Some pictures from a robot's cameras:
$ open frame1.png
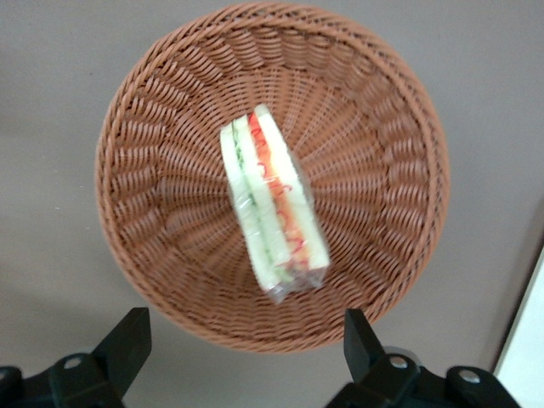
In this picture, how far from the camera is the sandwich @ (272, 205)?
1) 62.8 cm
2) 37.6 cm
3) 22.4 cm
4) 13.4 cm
3) 22.4 cm
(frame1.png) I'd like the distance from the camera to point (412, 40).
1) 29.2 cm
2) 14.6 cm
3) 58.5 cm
1) 29.2 cm
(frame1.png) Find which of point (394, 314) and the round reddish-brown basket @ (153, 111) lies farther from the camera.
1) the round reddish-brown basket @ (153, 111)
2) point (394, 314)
2) point (394, 314)
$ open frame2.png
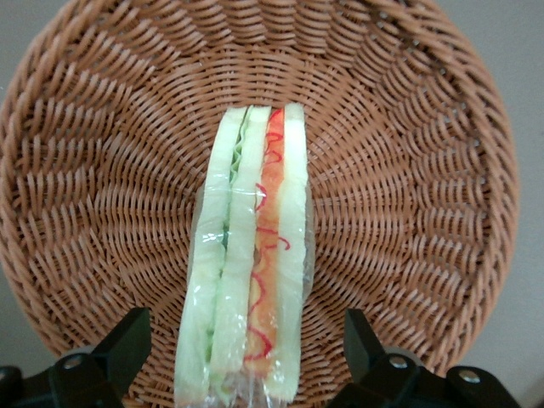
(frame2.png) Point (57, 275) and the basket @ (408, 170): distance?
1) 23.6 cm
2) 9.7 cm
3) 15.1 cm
1) 23.6 cm
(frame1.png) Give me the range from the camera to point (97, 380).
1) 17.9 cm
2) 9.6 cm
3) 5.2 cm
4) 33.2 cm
2) 9.6 cm
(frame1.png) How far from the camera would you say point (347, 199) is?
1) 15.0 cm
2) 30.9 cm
2) 30.9 cm
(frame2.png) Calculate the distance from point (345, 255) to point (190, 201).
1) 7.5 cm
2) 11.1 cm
2) 11.1 cm
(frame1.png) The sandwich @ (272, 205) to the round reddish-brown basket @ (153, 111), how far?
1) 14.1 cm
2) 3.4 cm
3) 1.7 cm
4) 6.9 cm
1) 14.1 cm
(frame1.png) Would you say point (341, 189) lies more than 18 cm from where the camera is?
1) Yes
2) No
1) Yes
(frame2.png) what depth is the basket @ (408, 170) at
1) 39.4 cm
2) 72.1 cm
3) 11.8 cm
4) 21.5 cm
4) 21.5 cm
